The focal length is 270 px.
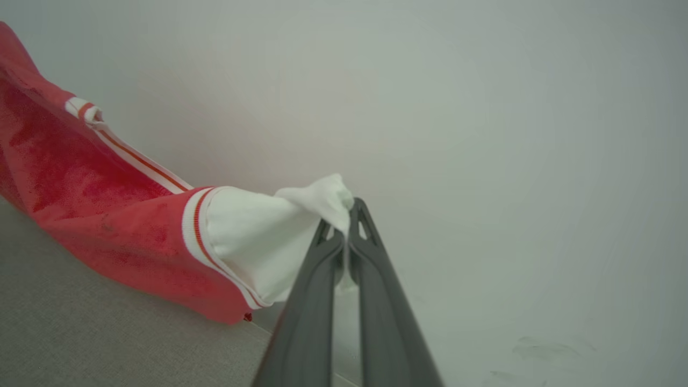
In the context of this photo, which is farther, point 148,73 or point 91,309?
point 148,73

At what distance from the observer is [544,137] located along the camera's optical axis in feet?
0.825

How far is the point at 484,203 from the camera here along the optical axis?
0.298 m

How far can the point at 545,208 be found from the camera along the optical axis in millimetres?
285

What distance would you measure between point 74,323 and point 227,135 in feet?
0.815

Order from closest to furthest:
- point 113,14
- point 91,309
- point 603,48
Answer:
point 603,48, point 91,309, point 113,14

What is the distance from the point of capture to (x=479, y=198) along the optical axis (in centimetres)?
29.6

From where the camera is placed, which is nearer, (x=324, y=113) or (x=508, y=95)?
(x=508, y=95)

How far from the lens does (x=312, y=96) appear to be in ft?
0.928

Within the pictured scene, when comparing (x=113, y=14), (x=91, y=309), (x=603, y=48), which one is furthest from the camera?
(x=113, y=14)

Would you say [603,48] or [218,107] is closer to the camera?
[603,48]

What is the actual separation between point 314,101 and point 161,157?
0.254 metres

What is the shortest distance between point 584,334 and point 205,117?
600 millimetres

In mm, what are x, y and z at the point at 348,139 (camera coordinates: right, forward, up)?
(7, 298, 59)

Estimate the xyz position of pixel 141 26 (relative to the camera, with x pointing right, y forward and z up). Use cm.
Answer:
(-22.8, 28.5, 18.8)

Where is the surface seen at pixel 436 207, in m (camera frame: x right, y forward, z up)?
(0.114, 0.315, -0.020)

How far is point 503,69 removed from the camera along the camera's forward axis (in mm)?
233

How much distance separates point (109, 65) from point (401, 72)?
36.4 centimetres

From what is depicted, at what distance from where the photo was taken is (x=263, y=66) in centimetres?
27.9

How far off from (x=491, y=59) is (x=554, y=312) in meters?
0.348

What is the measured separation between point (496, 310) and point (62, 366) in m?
0.497

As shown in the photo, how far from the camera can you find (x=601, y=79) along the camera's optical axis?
21.9 centimetres

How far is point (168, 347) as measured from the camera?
26.7 centimetres
